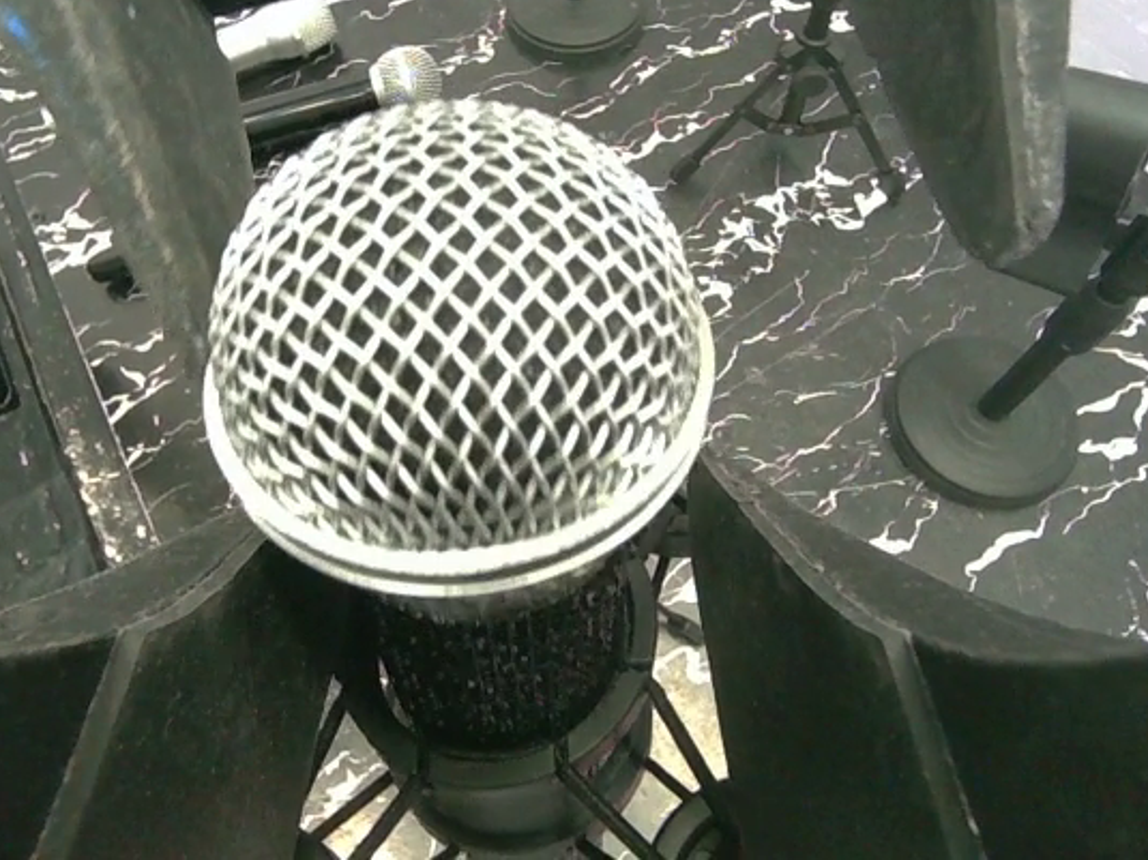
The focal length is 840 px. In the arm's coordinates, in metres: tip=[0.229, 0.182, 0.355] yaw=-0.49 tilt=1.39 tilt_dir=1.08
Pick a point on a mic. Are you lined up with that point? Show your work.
Mic: at (458, 387)
Spot straight below the gripper: (520, 465)
Offset right in the image ≈ -0.002 m
Offset up in the image ≈ -0.020 m, ignoring height (the point only appears above the landing spot because of the viewpoint)
Image right, in the arm's axes = (cos(yaw), sin(yaw)) = (cos(-0.49), sin(-0.49)) = (0.882, -0.471)
Image up, in the arm's axes = (-sin(yaw), cos(yaw)) = (0.471, 0.882)
Move = offset right × image right + offset up × image up = -0.002 × (0.882, -0.471) + (-0.020) × (0.471, 0.882) = (-0.011, -0.017) m
New position = tip + move = (0.229, 0.182) + (-0.011, -0.017) = (0.218, 0.165) m
Distance to move = √((-0.011)² + (-0.017)²) = 0.02025 m
Lined up (within 0.02 m)? 0.02025 ≥ 0.02, so no
